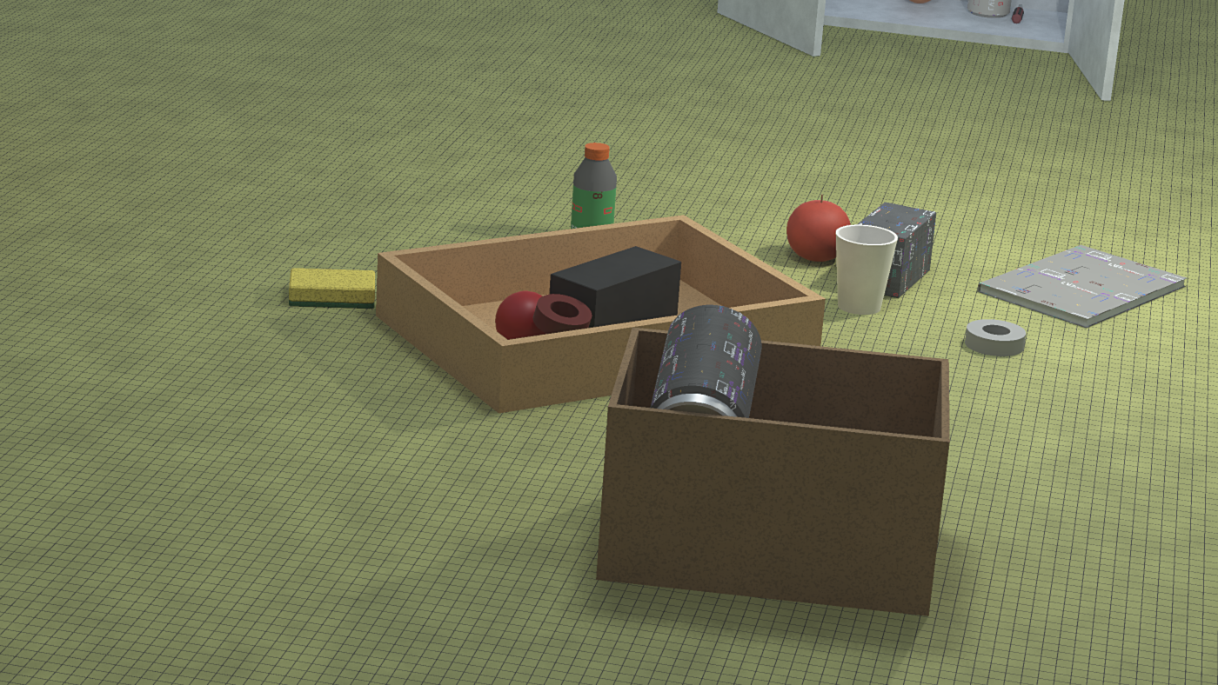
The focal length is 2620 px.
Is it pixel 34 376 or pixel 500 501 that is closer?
pixel 500 501

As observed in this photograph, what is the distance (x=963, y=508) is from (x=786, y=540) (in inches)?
11.80

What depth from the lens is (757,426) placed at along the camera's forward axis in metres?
2.30

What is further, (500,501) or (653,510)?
(500,501)

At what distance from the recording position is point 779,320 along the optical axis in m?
2.86

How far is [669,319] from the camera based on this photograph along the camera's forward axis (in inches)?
109.78

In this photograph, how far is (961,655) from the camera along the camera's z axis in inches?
89.67

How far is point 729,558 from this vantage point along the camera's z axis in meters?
2.35

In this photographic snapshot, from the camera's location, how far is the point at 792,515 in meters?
2.33

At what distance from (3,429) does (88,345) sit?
9.39 inches

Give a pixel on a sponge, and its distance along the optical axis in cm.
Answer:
[331,288], 295.9 cm

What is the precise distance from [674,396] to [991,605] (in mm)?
349

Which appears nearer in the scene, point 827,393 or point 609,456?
point 609,456

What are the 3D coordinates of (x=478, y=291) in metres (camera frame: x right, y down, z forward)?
(-0.149, -0.058, 2.994)

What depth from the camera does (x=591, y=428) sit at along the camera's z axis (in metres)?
2.69

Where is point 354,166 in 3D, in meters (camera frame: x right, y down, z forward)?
(-0.335, -0.232, 3.457)

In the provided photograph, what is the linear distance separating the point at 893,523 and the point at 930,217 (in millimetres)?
916

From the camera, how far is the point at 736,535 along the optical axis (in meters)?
2.34
